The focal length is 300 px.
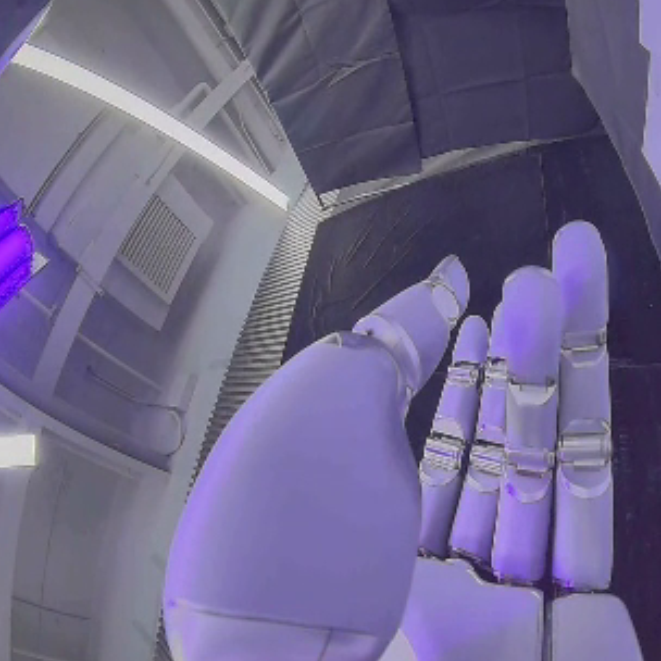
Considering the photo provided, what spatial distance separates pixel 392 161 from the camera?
1.32 metres

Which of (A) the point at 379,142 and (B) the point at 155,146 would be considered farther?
(B) the point at 155,146

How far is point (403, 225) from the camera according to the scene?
1.17 metres

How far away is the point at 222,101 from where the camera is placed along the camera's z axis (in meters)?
2.12

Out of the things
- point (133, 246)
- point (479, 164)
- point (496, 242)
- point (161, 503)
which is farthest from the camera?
point (133, 246)

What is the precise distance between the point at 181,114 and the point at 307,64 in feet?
4.42

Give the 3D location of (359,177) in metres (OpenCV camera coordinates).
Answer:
(0.131, -0.629, 1.447)

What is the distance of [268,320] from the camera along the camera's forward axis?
144.7 centimetres

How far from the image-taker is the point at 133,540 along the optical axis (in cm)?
128.2

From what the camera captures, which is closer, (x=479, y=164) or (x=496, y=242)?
(x=496, y=242)

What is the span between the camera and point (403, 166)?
4.314ft

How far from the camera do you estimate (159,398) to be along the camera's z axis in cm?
171.7

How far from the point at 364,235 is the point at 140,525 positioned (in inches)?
65.53

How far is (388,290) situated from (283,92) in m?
0.91

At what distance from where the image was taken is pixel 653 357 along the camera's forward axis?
1.455 ft

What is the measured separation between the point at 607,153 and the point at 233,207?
7.924 ft

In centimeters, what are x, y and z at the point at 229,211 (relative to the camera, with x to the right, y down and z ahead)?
(-82.3, -76.8, 230.0)

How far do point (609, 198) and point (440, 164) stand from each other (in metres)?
0.75

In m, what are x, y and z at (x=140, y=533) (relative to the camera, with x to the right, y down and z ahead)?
(-1.076, 0.815, 1.286)

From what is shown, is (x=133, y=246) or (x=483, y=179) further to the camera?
(x=133, y=246)

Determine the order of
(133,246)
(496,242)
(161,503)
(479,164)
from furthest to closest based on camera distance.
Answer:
(133,246) > (161,503) > (479,164) > (496,242)

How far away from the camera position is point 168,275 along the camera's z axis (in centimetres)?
186.1

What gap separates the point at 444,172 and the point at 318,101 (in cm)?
61.9
